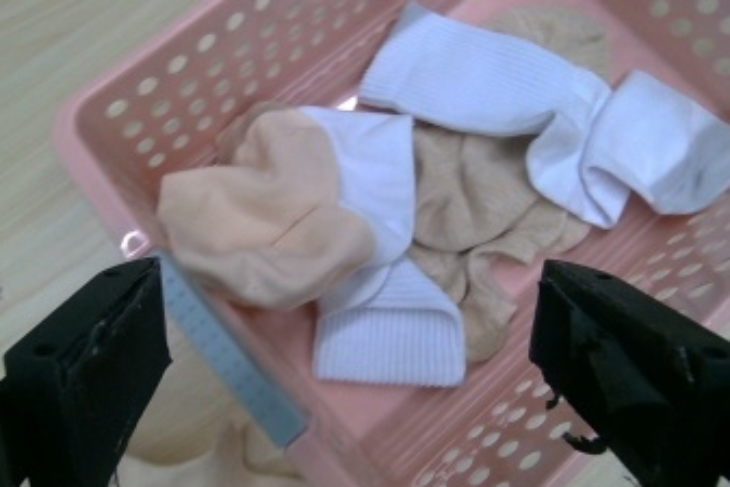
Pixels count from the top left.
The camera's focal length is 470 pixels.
- Between the white cuff and the grey strip, which has the smaller pixel column number, counting from the image's left edge: the white cuff or the grey strip?
- The grey strip.
- Suppose someone mistakenly exchanged the positions of the white cuff and the grey strip. Would the grey strip end up on the right or left of the white cuff from this camera's view?
- Right.
